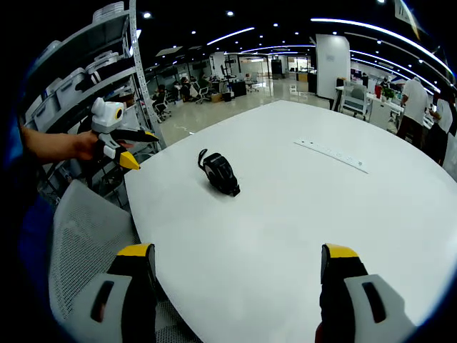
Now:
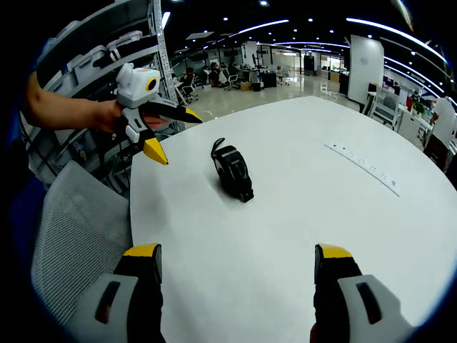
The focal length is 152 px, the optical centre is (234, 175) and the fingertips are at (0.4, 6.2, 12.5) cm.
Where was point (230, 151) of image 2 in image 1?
[217, 157]
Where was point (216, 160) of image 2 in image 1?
[205, 166]
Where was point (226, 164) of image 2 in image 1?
[215, 168]
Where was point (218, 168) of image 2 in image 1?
[208, 172]
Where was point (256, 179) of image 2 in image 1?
[240, 178]
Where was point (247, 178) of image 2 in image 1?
[233, 176]
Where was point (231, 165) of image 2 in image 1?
[220, 167]
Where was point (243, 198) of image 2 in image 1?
[232, 193]
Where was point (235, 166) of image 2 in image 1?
[222, 167]
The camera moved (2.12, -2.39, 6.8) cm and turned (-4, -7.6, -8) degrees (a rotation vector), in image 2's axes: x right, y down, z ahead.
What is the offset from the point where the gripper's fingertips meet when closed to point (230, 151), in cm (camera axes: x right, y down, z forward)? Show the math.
Match in image 1: (217, 157)
Lens distortion: too large to triangulate
Depth ~ 28.1 cm
Right of the camera = (x - centre x) * depth / focal length = (230 - 234) * 28.1 / 152 = -0.7 cm
Down from the camera = (y - centre y) * depth / focal length = (151 - 175) * 28.1 / 152 = -4.4 cm
Offset = (right, down, depth) - fingertips = (-0.7, -4.4, 28.1) - (0.4, 6.2, 12.5) = (-1.1, -10.6, 15.6) cm
Would closing now pinch that exact spot? no
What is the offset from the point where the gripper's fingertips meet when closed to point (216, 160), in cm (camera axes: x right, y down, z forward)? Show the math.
Match in image 1: (205, 166)
Lens distortion: small
With the camera's turn undone = (205, 166) rotated by (4, 7.6, 8) degrees = (228, 153)
Disparity in x = 228 - 216 = 12 px
Pixels from centre = 228 - 234 = -6 px
Depth = (focal length * move right - pixels from centre * move ahead) / disparity = (152 * 2.12 - (-6) * 6.8) / 12 = (322.24 - (-40.8)) / 12 = 363.04 / 12 = 30.3 cm
Right of the camera = (x - centre x) * depth / focal length = (216 - 234) * 30.3 / 152 = -3.6 cm
Down from the camera = (y - centre y) * depth / focal length = (160 - 175) * 30.3 / 152 = -3.0 cm
Offset = (right, down, depth) - fingertips = (-3.6, -3.0, 30.3) - (0.4, 6.2, 12.5) = (-4.0, -9.2, 17.8) cm
Would closing now pinch that exact spot? no
